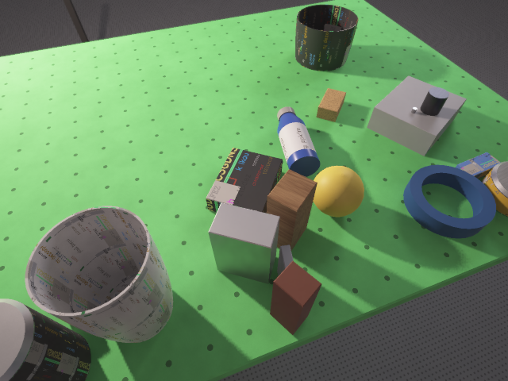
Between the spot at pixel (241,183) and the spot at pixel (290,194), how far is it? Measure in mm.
111 millimetres
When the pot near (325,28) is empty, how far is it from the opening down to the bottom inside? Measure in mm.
75 millimetres
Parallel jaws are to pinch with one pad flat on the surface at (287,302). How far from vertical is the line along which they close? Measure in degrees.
90 deg
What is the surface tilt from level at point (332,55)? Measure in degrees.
86 deg
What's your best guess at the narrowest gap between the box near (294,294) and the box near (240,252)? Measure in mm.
24 millimetres
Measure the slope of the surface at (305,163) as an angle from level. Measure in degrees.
90 deg
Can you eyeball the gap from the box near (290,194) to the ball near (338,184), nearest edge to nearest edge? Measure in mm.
20 millimetres
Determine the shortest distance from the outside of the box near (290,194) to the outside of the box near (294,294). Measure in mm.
53 millimetres
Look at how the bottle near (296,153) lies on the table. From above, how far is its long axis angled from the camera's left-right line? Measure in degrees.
81 deg
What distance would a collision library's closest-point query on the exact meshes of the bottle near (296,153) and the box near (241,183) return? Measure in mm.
6 millimetres
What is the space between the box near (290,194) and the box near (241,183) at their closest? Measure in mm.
16 millimetres
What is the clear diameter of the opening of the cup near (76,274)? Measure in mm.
89 millimetres
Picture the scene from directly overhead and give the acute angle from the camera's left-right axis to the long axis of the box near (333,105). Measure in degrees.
66 deg
